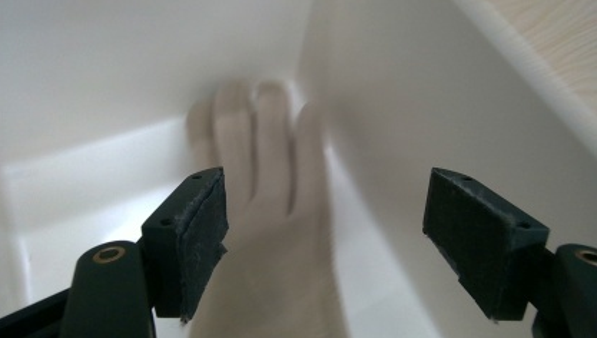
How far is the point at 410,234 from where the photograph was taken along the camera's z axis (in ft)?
0.657

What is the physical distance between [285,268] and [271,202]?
0.044 m

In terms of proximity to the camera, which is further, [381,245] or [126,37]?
[381,245]

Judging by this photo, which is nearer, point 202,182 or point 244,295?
point 202,182

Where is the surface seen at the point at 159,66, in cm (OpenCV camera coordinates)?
(-8.7, -6.4, 19.5)

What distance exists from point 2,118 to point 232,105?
13.2 cm

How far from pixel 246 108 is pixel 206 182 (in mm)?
153

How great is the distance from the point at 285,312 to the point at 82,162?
0.543 ft

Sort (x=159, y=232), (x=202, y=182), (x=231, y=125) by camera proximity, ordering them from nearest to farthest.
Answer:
(x=159, y=232), (x=202, y=182), (x=231, y=125)

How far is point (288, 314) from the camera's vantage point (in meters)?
0.187

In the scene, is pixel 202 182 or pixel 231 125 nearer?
pixel 202 182

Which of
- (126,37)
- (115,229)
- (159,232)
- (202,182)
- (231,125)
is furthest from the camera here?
(231,125)

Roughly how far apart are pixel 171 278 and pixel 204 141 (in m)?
0.165

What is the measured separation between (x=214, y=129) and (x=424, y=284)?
0.177m

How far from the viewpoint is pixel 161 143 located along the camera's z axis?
0.221 metres

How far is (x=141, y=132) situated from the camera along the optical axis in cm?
22.1

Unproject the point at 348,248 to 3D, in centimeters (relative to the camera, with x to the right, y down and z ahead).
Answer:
(3.4, 5.4, 21.1)

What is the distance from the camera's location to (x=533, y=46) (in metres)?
0.339

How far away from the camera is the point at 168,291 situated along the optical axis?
6.9 cm

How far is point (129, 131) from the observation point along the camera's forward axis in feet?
0.721

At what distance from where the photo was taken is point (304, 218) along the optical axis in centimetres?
21.2

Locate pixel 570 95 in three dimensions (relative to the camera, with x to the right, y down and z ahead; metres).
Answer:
(0.279, -0.076, 0.316)

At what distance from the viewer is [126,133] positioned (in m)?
0.220
